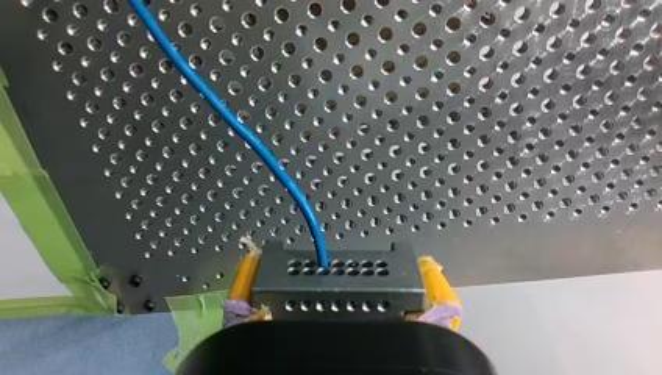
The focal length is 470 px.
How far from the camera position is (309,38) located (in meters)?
0.286

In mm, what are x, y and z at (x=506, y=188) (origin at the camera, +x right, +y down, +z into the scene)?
(126, -9, 342)

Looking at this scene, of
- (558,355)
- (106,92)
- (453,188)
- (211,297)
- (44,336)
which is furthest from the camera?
(44,336)

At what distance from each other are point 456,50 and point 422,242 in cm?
14.9

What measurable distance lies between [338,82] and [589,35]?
152mm

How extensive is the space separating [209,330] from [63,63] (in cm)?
24.6

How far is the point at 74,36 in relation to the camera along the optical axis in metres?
0.289

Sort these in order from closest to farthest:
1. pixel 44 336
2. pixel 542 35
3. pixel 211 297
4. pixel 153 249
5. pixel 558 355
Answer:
pixel 542 35, pixel 153 249, pixel 211 297, pixel 558 355, pixel 44 336

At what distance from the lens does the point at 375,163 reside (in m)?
0.334

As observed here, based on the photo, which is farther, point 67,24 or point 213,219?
point 213,219

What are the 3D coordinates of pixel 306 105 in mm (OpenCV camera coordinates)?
(-17, -63, 310)

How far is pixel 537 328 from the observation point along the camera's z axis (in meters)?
0.420

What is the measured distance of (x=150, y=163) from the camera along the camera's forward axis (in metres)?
0.338

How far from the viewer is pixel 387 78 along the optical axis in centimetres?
29.9

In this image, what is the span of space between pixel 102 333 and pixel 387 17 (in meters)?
0.418

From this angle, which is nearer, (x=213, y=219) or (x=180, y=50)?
(x=180, y=50)

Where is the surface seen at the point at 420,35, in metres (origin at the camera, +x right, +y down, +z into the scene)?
(0.053, -0.100, 0.284)

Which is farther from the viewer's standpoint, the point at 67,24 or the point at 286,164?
the point at 286,164

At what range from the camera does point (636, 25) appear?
0.901ft

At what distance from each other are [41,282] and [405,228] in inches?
12.49

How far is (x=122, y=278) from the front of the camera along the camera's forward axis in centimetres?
40.1

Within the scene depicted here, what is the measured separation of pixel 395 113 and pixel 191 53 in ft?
0.443

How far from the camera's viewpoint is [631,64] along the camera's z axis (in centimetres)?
28.7
